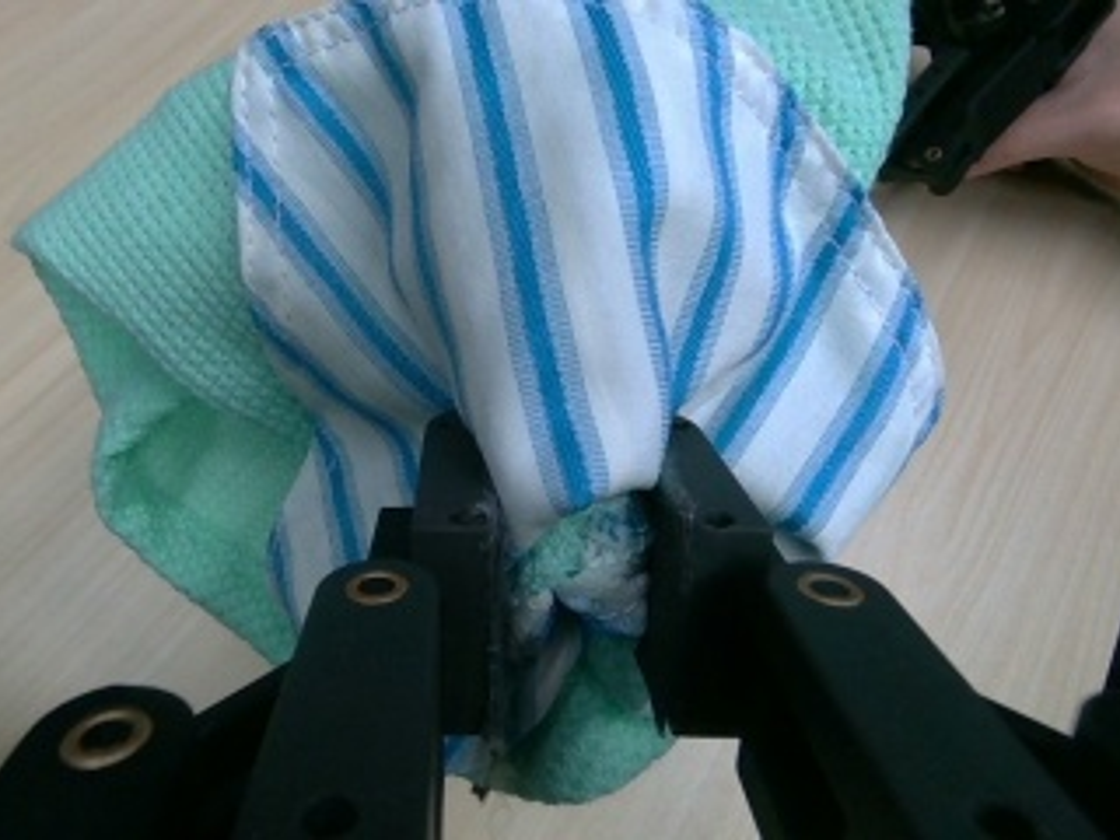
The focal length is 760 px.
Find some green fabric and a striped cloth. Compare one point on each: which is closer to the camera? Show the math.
Green fabric: at (127, 243), depth ≈ 10.6 cm
Striped cloth: at (568, 253), depth ≈ 8.5 cm
Compare the depths: 8.5 < 10.6
Answer: striped cloth
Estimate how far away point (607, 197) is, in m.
0.085
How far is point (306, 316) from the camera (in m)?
0.105
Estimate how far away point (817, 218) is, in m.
0.101
